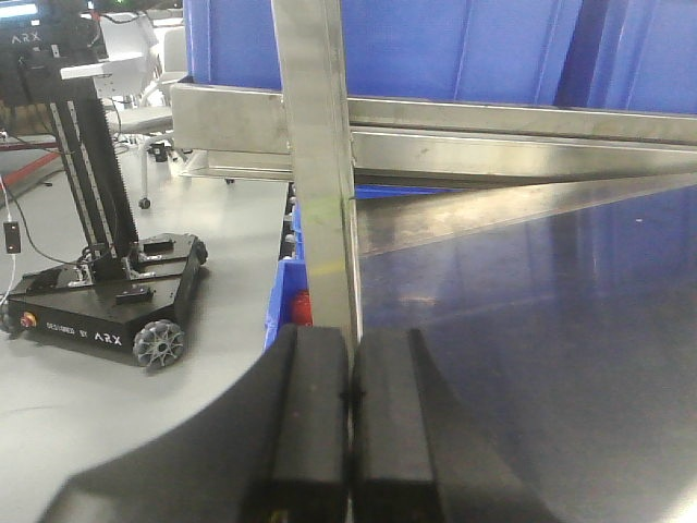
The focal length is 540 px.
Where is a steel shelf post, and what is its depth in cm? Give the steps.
Location: (322, 165)
Edges: (294, 179), (353, 174)
Span in pixels = sqrt((353 - 294)**2 + (179 - 174)**2) = 59 px
Physical span ~ 6.4 cm
Distance = focal length * physical span / span in pixels = 540 * 6.4 / 59 = 58.6 cm
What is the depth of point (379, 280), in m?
0.423
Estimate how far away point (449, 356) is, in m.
0.334
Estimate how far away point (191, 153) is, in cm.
65.9
